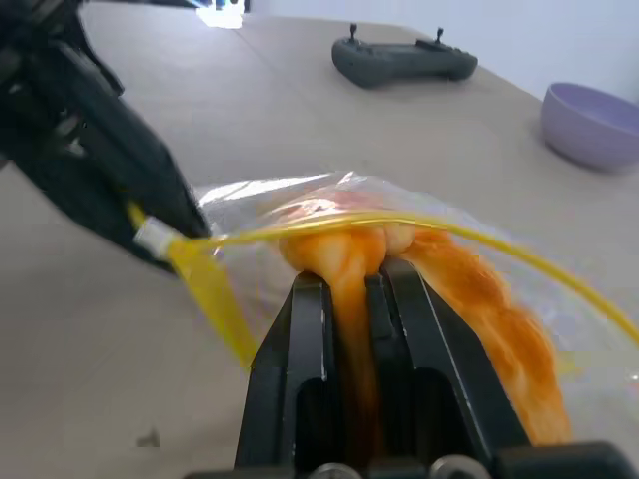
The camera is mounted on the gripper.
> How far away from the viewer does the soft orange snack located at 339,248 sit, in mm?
83
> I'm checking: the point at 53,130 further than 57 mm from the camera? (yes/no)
yes
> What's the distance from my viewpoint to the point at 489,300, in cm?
9.6
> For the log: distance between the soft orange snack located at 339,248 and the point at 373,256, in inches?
0.3
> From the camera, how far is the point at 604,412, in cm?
16.0
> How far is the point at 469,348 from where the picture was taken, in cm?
6.3
